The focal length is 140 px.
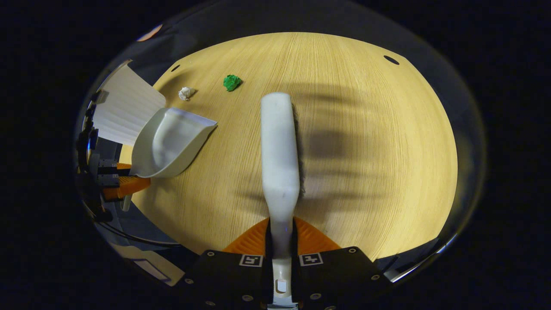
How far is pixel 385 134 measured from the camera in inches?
6.04

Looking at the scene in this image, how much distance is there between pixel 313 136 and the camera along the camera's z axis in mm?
175

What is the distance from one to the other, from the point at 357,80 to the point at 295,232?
0.274 metres

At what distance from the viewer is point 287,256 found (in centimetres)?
9.6

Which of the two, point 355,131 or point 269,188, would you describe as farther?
point 355,131

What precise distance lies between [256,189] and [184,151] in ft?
0.422

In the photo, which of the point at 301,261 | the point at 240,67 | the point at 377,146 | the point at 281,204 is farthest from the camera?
the point at 240,67

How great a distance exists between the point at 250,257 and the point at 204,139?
196 mm

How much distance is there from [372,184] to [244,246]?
0.548 feet

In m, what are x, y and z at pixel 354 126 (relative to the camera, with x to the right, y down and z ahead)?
(0.110, -0.051, 0.166)

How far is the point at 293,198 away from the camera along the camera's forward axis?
0.111m

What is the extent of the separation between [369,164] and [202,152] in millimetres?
249

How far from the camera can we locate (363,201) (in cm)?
14.5

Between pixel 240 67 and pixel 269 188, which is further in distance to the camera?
pixel 240 67

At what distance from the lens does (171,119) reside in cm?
23.4

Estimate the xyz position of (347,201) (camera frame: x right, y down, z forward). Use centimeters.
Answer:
(8.9, 6.1, 15.0)

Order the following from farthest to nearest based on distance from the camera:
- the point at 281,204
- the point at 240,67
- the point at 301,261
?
the point at 240,67 → the point at 281,204 → the point at 301,261

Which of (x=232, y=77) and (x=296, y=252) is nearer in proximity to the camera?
(x=296, y=252)

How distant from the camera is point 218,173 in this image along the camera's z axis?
191 mm

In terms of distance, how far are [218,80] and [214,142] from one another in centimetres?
16.9

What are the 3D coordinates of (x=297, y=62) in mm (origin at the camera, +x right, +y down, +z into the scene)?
(41, -213, 206)

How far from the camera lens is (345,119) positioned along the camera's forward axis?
0.557 feet

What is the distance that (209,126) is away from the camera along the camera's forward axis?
0.643ft
